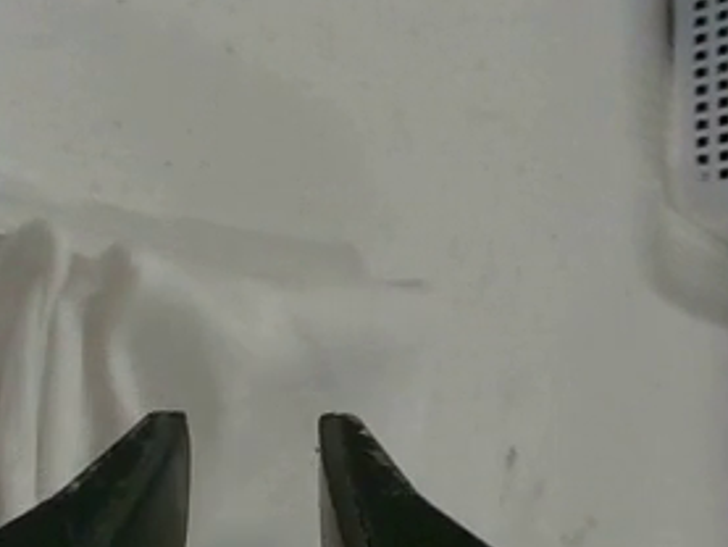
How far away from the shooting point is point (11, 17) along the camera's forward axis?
8.67 inches

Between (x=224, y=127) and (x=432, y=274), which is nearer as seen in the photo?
(x=224, y=127)

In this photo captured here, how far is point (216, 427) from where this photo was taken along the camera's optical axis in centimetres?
26.9

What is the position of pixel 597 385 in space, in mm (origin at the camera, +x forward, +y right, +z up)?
(512, 114, -55)

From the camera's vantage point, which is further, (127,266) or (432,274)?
(432,274)

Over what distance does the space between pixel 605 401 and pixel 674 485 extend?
0.12 m

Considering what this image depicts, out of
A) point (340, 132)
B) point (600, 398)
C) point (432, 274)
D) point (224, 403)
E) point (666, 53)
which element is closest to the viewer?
point (224, 403)

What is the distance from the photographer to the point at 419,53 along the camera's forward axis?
14.73 inches

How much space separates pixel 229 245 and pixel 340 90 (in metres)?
0.08

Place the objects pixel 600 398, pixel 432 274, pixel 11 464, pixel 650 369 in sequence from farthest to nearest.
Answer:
pixel 650 369 → pixel 600 398 → pixel 432 274 → pixel 11 464

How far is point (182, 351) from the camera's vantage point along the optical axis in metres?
0.26

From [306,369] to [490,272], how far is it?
0.13 meters

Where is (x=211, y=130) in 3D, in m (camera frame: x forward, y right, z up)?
(0.276, -0.041, 0.038)

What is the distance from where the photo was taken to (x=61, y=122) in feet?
0.76

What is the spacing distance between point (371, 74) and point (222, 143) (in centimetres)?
8.5

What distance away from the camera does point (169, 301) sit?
257 millimetres

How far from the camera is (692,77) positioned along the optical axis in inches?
24.47

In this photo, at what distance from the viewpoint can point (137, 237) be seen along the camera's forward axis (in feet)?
0.82

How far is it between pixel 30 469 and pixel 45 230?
5.3 cm

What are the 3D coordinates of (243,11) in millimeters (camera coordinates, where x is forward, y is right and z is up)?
(290, -34, 73)

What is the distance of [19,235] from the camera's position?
8.61 inches

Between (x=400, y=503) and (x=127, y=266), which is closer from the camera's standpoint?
(x=400, y=503)

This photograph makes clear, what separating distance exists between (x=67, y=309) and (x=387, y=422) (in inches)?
5.63
